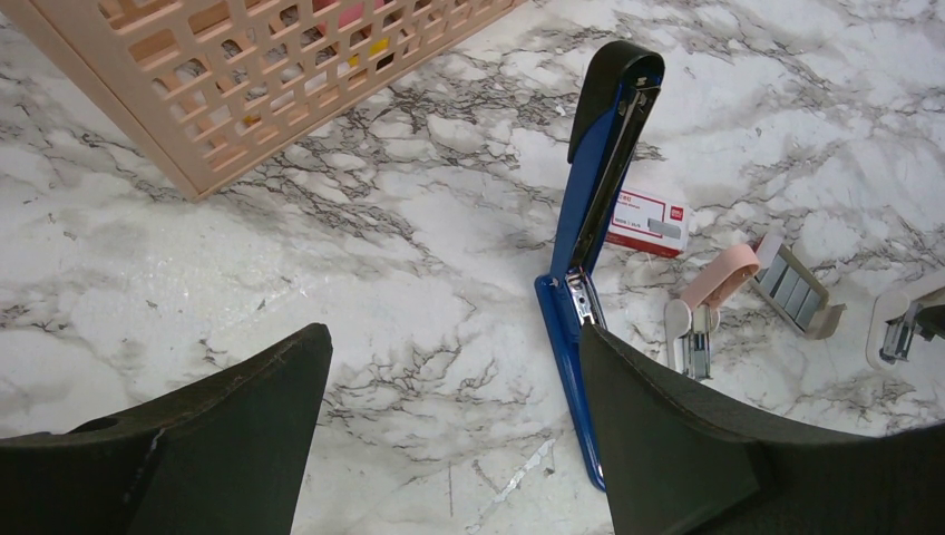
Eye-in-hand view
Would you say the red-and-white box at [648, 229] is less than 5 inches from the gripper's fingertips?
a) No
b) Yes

a) No

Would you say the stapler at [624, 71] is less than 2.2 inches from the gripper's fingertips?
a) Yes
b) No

b) No

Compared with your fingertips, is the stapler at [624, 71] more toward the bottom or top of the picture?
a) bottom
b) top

b) top

